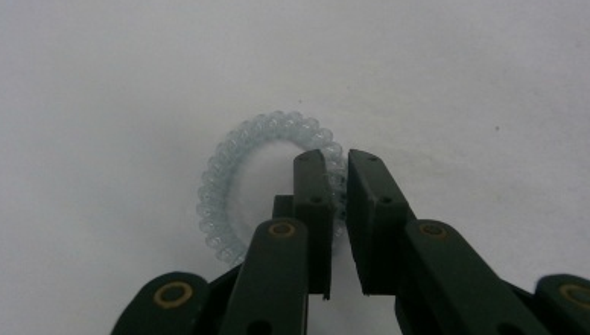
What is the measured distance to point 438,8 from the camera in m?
0.112

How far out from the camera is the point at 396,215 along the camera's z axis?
0.251 feet

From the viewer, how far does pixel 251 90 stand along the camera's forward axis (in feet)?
0.384

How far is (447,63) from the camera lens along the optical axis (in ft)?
0.367

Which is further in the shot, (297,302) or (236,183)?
(236,183)

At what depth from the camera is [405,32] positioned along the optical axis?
0.371 feet

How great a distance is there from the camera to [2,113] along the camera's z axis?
125 millimetres

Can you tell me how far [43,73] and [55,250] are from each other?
6.5 centimetres

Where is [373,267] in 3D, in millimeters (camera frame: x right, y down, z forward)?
(19, 24, 79)

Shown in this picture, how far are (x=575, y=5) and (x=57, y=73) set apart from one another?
0.185m

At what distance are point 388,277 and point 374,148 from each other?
4.7cm

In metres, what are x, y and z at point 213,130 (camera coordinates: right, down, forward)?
(-0.029, -0.013, 0.118)

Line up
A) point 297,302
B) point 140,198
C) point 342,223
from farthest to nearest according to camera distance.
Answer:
1. point 140,198
2. point 342,223
3. point 297,302

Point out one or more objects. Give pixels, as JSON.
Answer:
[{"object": "clear spiral hair tie", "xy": [233, 171]}]

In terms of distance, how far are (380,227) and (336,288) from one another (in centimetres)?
4.6

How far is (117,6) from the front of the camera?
122mm

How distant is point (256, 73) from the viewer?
0.117 m

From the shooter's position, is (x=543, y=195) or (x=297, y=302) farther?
(x=543, y=195)
